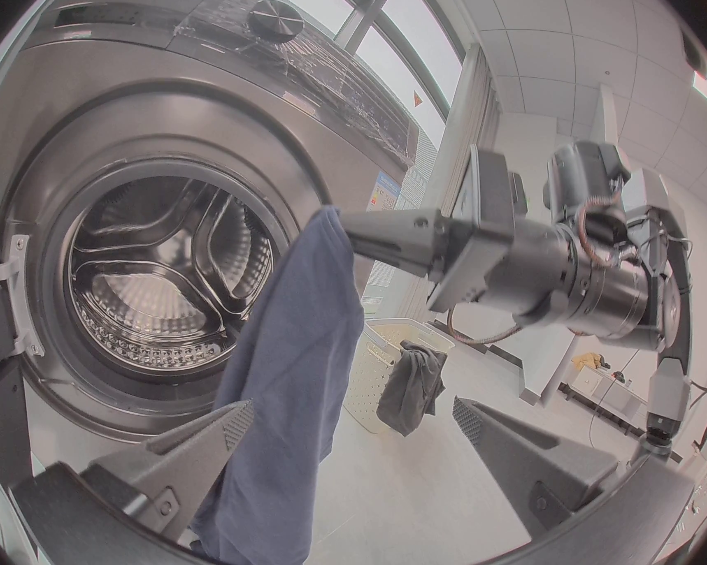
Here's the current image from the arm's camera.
Between point (452,156) and point (277,226), the one lying at greater depth is point (452,156).
Measured from the camera, point (326,157) is 0.24 m away.
Point (363,489) is at a depth of 0.43 m.
A straight line from point (452,156) to point (277,226) would be 1.72 m long.
Looking through the camera, point (476,464) is about 0.58 m away.
